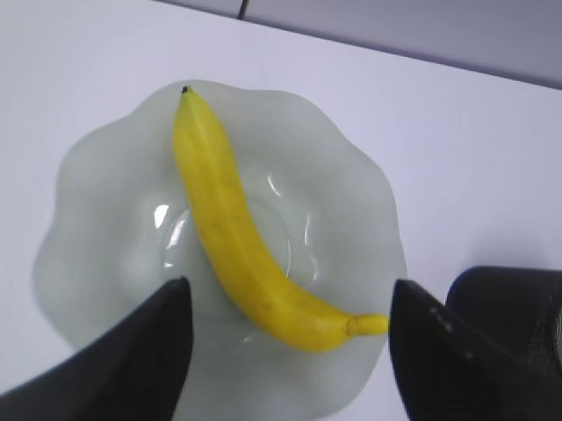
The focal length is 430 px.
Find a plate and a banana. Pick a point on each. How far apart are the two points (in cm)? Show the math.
Plate: at (121, 237), depth ≈ 28.2 cm
Banana: at (284, 309), depth ≈ 25.9 cm
Offset across the image ≈ 11.3 cm
Depth offset = 28.2 − 25.9 = 2.3 cm
Distance = √(offset across the image² + depth offset²) = √(11.3² + 2.3²) = 11.5 cm
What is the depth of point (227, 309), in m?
0.300
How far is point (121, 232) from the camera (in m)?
0.282
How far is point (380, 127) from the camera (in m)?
0.354
